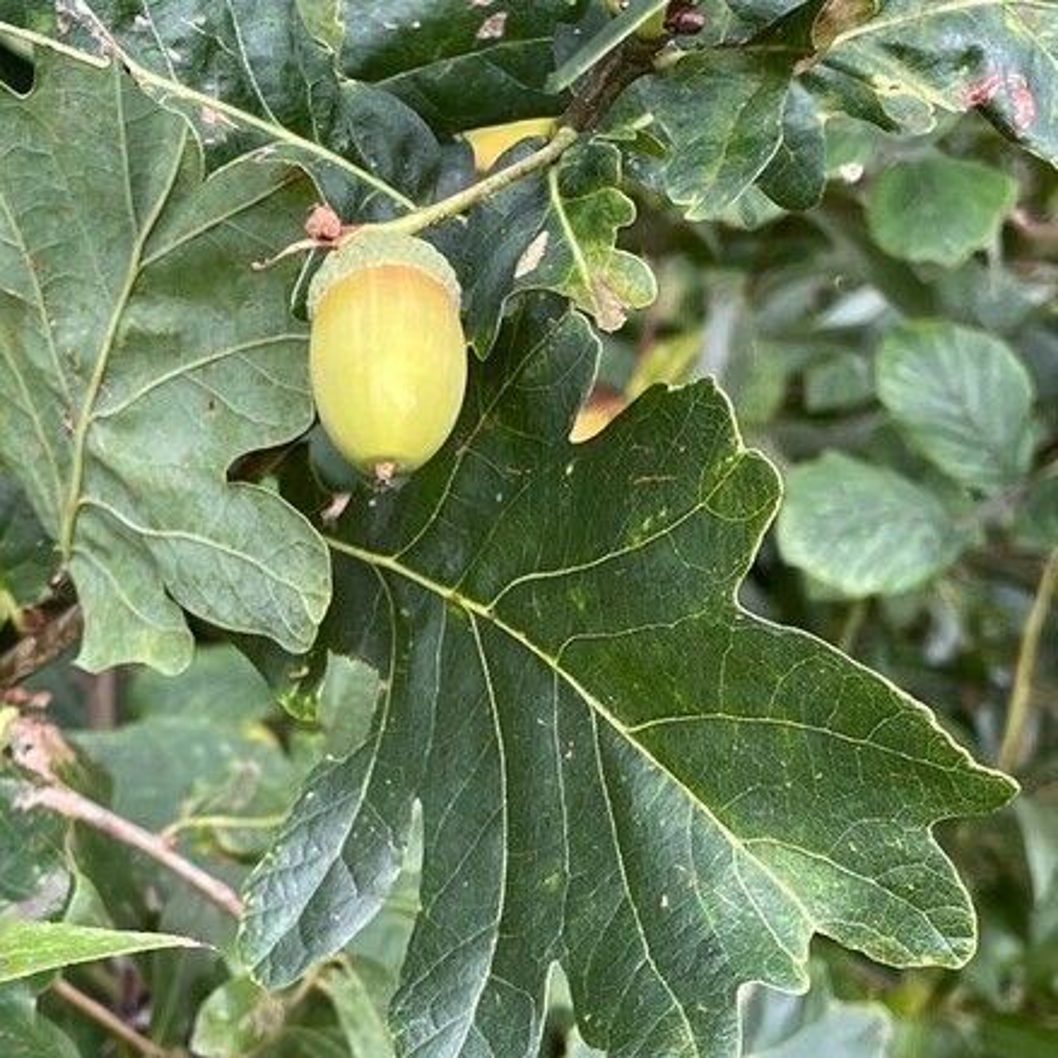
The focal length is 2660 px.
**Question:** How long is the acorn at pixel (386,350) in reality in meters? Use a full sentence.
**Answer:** Measured along its longest side, the acorn at pixel (386,350) is about 0.024 meters.

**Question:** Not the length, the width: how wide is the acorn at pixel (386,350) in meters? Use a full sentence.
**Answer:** Width-wise, the acorn at pixel (386,350) comes in at 0.015 meters.

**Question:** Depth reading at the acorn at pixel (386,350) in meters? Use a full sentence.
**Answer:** The estimated depth of the acorn at pixel (386,350) from the camera is 0.255 meters.

